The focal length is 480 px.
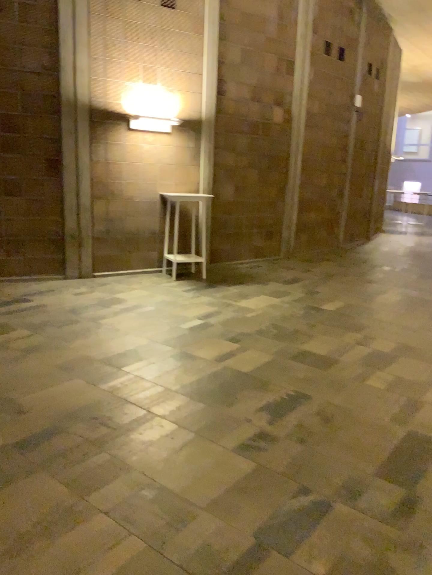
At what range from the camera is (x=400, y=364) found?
386 centimetres

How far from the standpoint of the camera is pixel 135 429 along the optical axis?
2727 millimetres

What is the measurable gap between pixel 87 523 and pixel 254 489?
76 cm

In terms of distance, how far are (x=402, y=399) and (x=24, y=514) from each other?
7.91 feet

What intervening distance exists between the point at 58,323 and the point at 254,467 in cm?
270

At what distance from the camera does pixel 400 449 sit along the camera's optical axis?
2.64 meters

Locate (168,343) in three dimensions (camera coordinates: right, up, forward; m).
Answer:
(-0.40, -0.54, 4.12)

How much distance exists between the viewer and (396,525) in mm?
2062

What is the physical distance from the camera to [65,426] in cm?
271

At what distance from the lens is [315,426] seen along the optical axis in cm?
284

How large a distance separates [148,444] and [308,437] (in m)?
0.90

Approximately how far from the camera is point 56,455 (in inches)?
96.1

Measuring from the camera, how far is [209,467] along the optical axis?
2416 mm

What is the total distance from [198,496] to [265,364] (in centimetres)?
167

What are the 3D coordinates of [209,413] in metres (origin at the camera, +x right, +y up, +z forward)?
(-0.04, -0.82, 2.95)

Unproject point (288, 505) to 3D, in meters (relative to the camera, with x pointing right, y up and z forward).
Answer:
(0.33, -1.01, 2.15)

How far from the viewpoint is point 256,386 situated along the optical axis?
3.36 m
